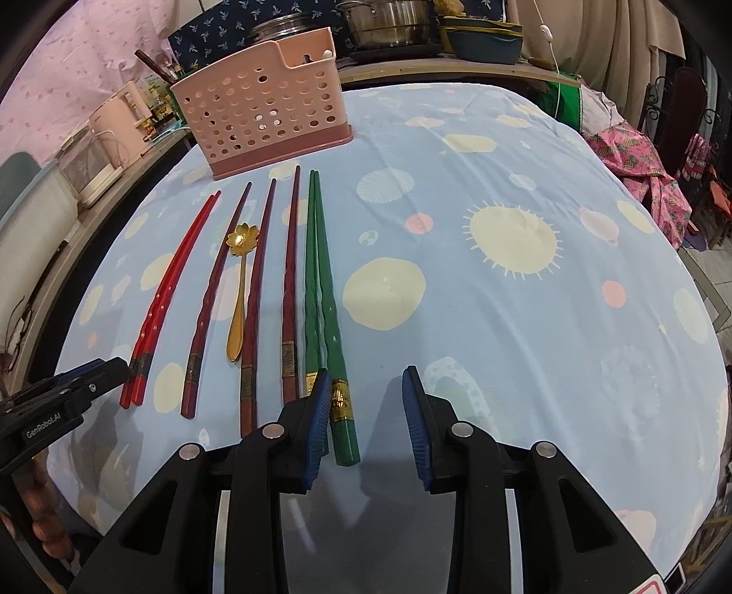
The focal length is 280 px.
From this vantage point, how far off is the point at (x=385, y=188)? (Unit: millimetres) 209 mm
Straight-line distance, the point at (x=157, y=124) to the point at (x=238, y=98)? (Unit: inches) 34.9 in
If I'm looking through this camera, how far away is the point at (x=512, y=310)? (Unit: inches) 5.3 in
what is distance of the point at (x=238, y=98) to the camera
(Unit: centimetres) 21.6 cm
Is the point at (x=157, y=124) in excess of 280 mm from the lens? yes
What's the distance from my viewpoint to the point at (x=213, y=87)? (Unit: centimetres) 19.8 cm
